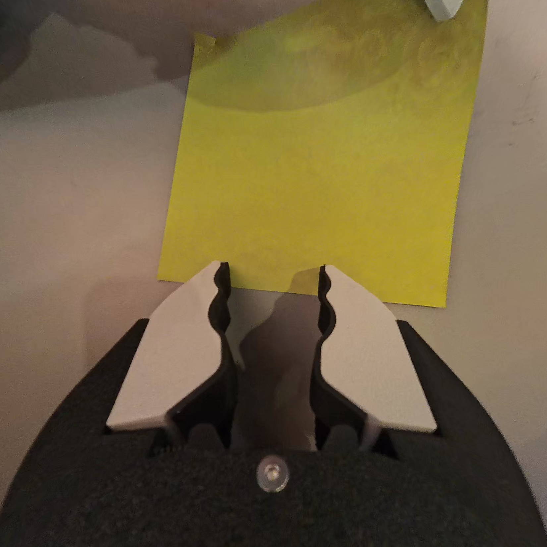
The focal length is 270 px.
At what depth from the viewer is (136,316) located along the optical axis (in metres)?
0.14

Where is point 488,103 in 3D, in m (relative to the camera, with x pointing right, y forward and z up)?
(0.132, 0.170, 0.103)

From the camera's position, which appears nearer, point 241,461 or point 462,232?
point 241,461

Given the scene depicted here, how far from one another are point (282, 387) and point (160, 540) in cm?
9.8

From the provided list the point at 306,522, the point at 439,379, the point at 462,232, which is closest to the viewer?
the point at 306,522

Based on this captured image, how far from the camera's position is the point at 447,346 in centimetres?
13.9

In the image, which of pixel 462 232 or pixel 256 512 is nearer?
pixel 256 512

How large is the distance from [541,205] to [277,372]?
0.18 metres

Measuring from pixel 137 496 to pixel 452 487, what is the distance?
0.189ft

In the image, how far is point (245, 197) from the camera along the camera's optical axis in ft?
0.51

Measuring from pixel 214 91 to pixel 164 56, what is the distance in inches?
1.54

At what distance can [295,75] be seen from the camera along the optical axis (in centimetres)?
17.1

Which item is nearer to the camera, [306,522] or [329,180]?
[306,522]

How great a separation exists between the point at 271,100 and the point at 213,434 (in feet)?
0.59

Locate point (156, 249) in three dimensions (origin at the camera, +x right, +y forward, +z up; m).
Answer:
(-0.064, 0.148, 0.012)

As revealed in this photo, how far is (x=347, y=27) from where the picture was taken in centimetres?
14.4

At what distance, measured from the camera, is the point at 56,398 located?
0.428 ft

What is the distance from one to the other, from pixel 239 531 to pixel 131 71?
0.22 metres

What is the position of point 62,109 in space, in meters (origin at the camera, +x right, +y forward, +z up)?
(-0.124, 0.164, 0.095)

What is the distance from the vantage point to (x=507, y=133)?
166mm

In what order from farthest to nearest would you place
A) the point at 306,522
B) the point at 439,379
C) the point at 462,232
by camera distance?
the point at 462,232 → the point at 439,379 → the point at 306,522

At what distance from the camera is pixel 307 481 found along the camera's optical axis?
0.150ft

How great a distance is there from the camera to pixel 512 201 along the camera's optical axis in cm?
15.6
